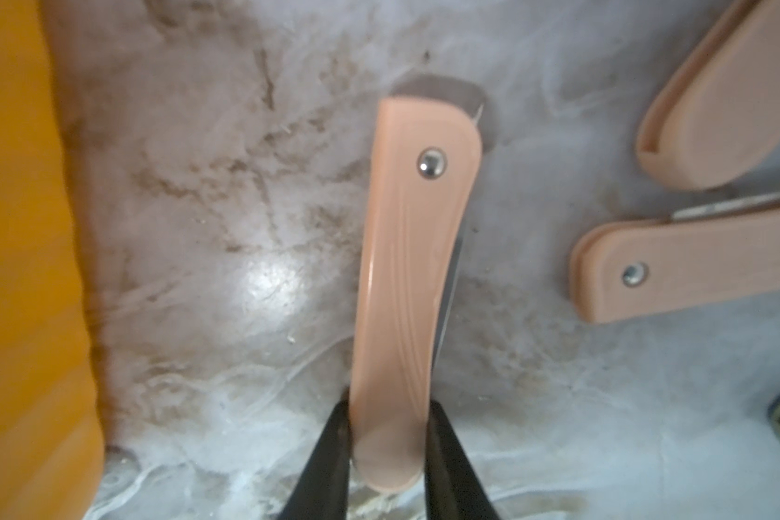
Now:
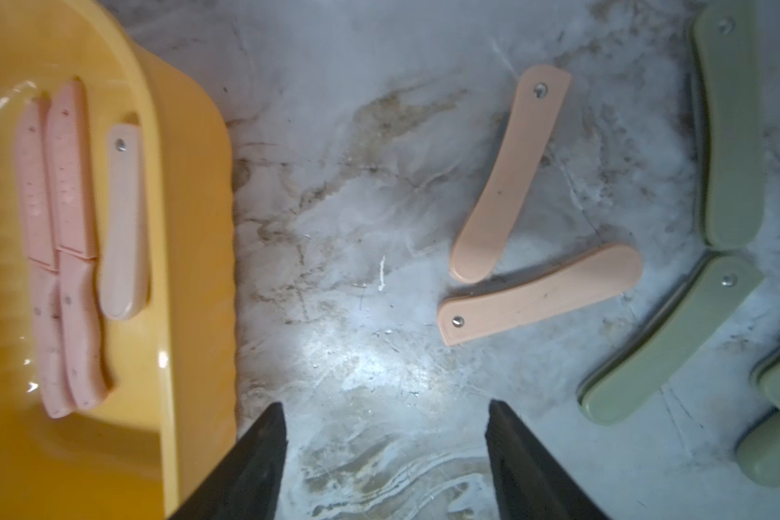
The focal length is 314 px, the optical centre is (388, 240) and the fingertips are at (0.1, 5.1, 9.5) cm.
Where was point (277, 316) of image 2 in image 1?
[205, 233]
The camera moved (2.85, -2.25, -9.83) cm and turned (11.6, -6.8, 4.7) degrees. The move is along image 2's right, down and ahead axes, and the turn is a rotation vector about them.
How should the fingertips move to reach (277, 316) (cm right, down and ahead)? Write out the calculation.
In image 1: (205, 233)
Lens distortion: small
Without the rotation = (205, 233) rotated by (-11.6, 6.8, -4.7) degrees = (251, 309)
Parallax in x = 251 − 277 = -26 px
Pixels from centre = 251 − 388 = -137 px
Depth = (focal length × move right − pixels from centre × move ahead) / parallax = (314 × 2.85 − (-137) × (-9.83)) / (-26) = (894.9 − 1346.71) / (-26) = -451.81 / (-26) = 17.4 cm
Right of the camera ≈ -6.2 cm
Down from the camera ≈ 3.9 cm
From the fingertips = (right, down, depth) − fingertips = (-6.2, 3.9, 17.4) − (0.1, 5.1, 9.5) = (-6.3, -1.2, 7.9) cm
Between the fingers? no
